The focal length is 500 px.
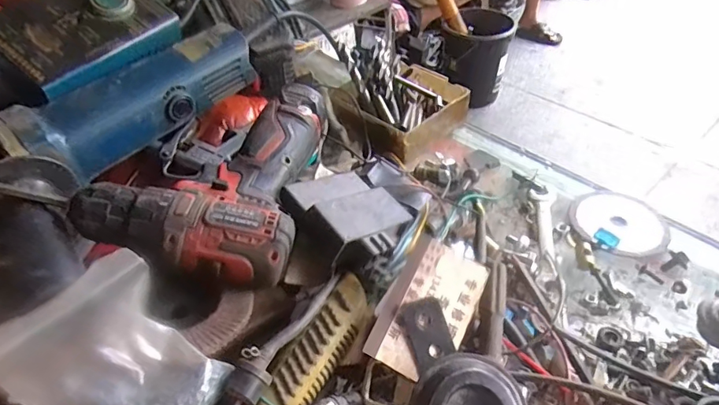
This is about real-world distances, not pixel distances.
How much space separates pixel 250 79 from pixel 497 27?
2.119 metres

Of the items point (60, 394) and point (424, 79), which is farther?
point (424, 79)

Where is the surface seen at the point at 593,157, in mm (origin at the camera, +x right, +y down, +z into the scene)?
(944, -180, 2022)

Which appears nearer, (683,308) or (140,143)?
(683,308)

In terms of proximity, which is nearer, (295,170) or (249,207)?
(249,207)

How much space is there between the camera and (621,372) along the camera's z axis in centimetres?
32.4

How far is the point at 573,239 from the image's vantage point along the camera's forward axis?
0.409 m

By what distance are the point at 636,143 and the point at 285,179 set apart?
2.095m

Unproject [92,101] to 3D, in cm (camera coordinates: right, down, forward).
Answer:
(-21.1, -8.0, 39.6)

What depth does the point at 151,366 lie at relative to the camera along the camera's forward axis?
0.927ft

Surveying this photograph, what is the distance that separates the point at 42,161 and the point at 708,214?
6.795 ft

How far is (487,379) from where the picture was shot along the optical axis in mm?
287

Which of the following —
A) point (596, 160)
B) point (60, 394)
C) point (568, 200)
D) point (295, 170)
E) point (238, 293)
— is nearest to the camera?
point (60, 394)

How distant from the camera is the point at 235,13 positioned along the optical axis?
0.513m

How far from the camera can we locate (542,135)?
2138mm

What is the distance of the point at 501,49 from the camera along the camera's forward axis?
218.0 cm

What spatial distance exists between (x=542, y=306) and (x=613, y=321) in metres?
0.049

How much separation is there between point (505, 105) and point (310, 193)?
84.73 inches

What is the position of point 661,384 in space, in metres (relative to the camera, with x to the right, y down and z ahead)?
(0.190, 0.115, 0.316)

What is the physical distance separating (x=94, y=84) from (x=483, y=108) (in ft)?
6.959

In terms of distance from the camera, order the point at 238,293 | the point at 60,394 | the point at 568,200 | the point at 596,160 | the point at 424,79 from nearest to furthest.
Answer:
the point at 60,394 → the point at 238,293 → the point at 568,200 → the point at 424,79 → the point at 596,160

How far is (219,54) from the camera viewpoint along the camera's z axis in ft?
1.444

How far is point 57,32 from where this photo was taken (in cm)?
42.7
